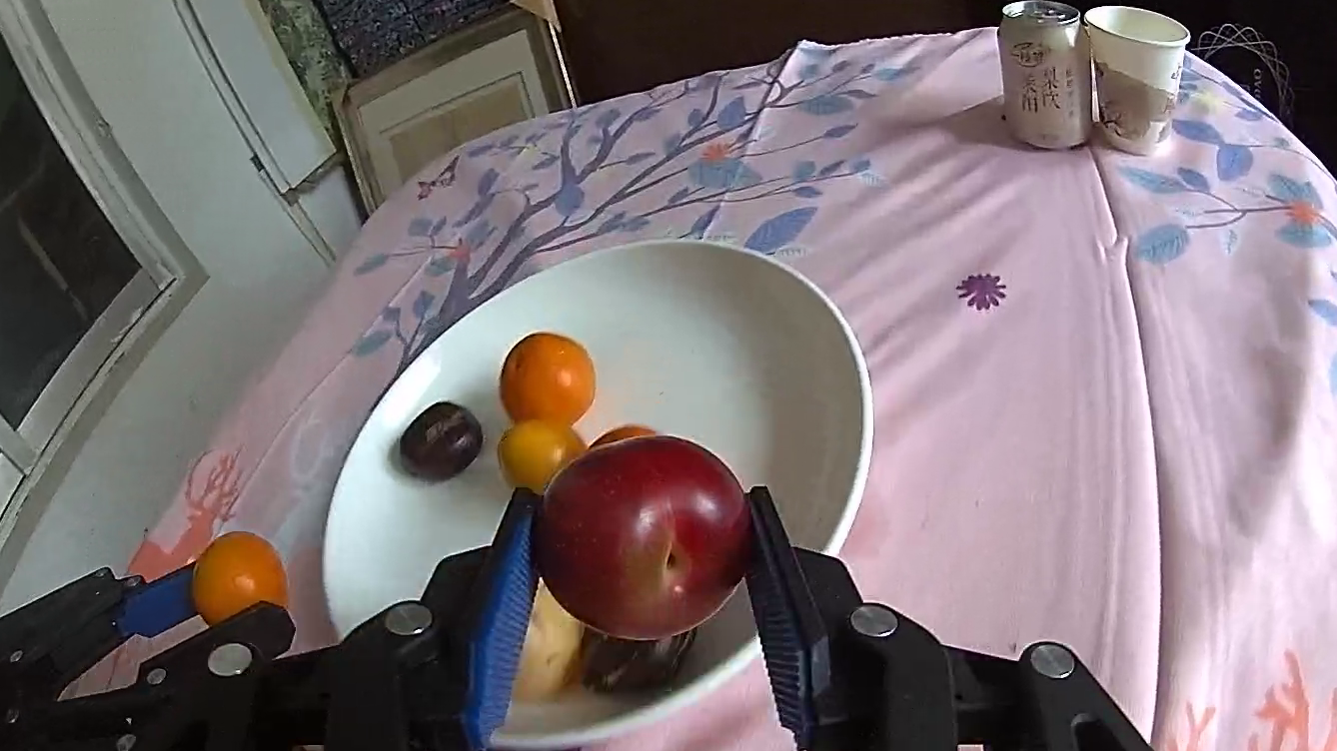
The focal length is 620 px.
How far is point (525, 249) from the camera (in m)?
0.455
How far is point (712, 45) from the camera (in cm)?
107.8
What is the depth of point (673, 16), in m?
1.065
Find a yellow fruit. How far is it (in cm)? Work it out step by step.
Location: (531, 450)
Edge pixels: (507, 478), (561, 424)
Span in the image = √((561 − 507)² + (478 − 424)²) = 76 px
Physical span ≈ 3.2 cm
Distance from the camera = focal length × physical span / span in the image = 620 × 3.2 / 76 = 26.1 cm
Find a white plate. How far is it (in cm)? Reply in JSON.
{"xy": [714, 347], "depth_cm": 29.5}
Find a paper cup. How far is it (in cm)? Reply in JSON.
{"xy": [1136, 81], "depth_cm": 25.7}
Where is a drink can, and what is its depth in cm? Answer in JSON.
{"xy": [1047, 108], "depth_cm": 30.9}
